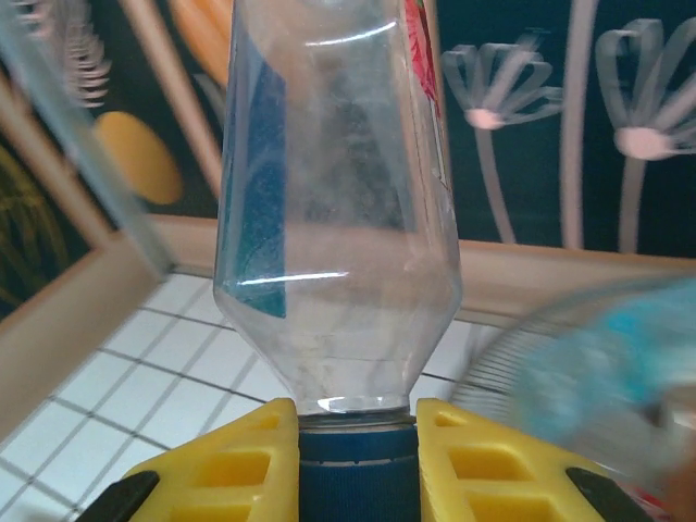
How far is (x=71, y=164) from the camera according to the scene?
2.435 feet

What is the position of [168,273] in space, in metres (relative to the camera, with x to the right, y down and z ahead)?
(-0.387, 0.017, 0.923)

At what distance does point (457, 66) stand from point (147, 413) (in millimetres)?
599

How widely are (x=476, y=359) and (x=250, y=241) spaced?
1.680 feet

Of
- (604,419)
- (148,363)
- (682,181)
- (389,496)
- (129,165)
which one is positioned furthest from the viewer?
(129,165)

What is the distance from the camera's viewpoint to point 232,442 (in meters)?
0.07

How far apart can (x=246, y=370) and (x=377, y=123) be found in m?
0.59

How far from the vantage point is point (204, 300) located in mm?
777

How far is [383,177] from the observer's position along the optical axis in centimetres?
9.1

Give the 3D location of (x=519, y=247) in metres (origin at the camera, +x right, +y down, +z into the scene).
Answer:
(0.214, -0.023, 0.535)

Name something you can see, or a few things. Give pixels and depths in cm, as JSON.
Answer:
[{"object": "bin", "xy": [609, 370], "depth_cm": 20.7}, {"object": "bottle", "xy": [337, 207], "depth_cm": 9.0}]

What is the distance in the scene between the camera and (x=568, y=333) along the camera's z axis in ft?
0.73

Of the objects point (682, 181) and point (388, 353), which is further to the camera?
point (682, 181)

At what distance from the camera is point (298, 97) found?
9.6 cm

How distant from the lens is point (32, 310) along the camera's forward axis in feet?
2.34

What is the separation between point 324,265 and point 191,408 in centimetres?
58.9

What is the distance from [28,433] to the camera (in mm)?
633

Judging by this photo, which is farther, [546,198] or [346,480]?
[546,198]
